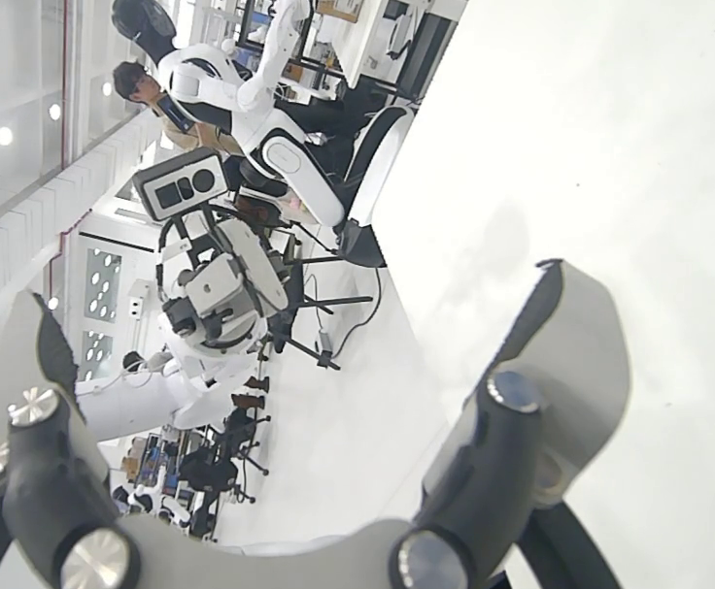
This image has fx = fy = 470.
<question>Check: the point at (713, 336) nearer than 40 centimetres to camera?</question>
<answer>yes</answer>
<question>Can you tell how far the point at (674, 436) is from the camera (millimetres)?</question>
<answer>221</answer>
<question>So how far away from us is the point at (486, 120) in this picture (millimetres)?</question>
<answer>427</answer>
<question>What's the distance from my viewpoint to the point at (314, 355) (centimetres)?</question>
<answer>302.5</answer>
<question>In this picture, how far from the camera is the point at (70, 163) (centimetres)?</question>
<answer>519.4</answer>
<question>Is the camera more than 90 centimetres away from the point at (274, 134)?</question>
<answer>yes</answer>
